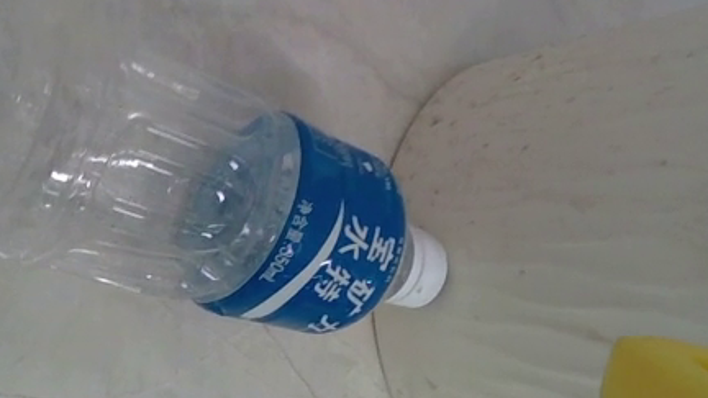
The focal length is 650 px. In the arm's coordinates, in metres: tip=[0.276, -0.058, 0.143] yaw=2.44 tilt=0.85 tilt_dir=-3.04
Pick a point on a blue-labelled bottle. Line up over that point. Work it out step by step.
Blue-labelled bottle: pixel (228, 208)
Where the gripper would land: (13, 287)
Offset right in the image ≈ 0.048 m
Offset up in the image ≈ 0.024 m
Image right, in the arm's axes = (cos(yaw), sin(yaw)) = (cos(2.44), sin(2.44)) = (-0.764, 0.645)
Image up, in the arm's axes = (-sin(yaw), cos(yaw)) = (-0.645, -0.764)
Move = offset right * image right + offset up * image up = 0.048 * (-0.764, 0.645) + 0.024 * (-0.645, -0.764) = (-0.052, 0.013) m
Target = tip + move = (0.276, -0.058) + (-0.052, 0.013) = (0.224, -0.045) m
Length of the move = sqrt((-0.052)^2 + 0.013^2) = 0.054 m
Lined up before moving (within 0.02 m)? 0.054 >= 0.02, so no
